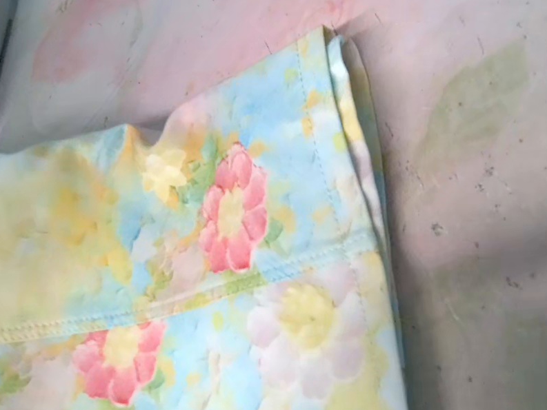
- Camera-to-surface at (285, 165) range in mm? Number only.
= 184
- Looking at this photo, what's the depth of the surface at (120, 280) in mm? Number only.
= 219
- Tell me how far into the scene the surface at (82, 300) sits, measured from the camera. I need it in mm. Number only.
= 225
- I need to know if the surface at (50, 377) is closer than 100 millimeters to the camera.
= no
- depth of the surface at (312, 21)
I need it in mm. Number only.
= 228
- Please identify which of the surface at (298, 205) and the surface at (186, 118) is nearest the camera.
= surface at (298, 205)
